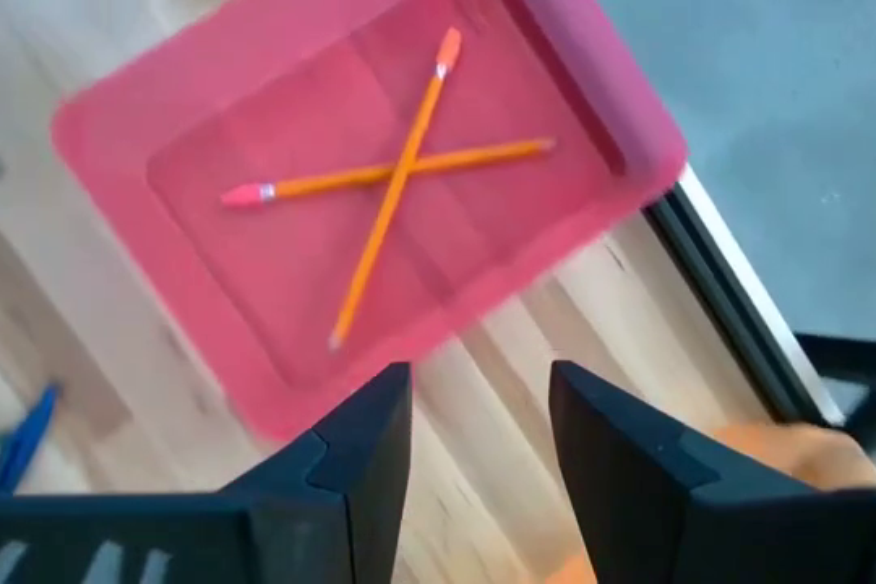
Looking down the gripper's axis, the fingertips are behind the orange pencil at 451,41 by 25.2 cm.
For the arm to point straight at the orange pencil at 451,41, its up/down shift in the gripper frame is 8.7 cm up.
